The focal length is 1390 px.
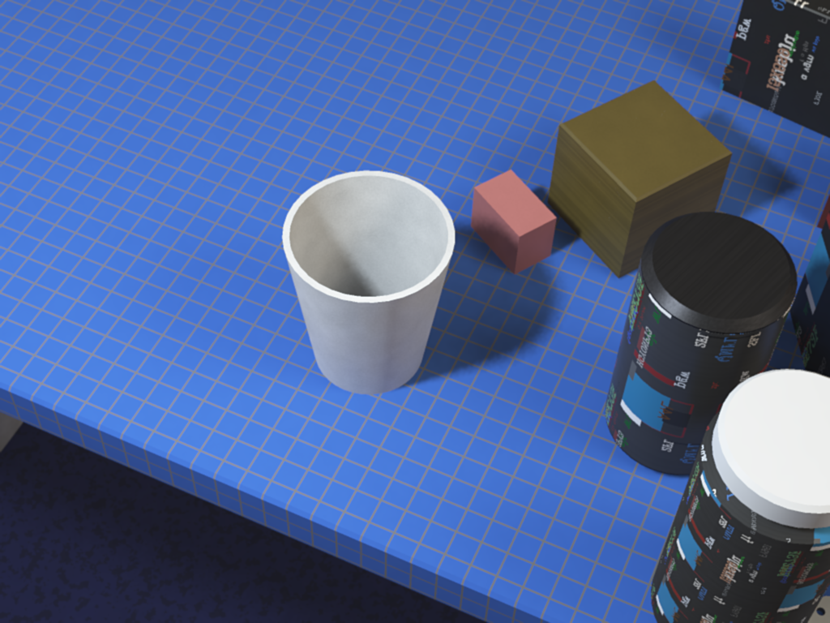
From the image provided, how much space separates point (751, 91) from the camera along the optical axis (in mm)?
812

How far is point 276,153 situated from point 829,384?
1.216 ft

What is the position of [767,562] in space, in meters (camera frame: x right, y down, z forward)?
(0.131, 0.094, 0.518)

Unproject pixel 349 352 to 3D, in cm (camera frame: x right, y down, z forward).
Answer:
(-3.1, 1.9, 65.2)

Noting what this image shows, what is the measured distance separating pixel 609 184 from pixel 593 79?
147mm

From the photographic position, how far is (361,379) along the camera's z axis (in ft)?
2.21

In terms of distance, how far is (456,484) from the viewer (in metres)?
0.66

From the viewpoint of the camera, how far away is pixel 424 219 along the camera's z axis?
658mm

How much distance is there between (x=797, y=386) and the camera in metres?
0.52

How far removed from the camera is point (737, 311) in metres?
0.57

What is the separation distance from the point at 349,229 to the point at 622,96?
0.547 feet

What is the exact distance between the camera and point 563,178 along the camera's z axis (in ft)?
2.42

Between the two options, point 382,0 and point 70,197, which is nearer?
point 70,197

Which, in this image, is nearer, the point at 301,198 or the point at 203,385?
the point at 301,198

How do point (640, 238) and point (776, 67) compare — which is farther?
point (776, 67)

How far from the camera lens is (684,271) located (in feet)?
1.91

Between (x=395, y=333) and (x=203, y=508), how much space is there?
0.97 metres
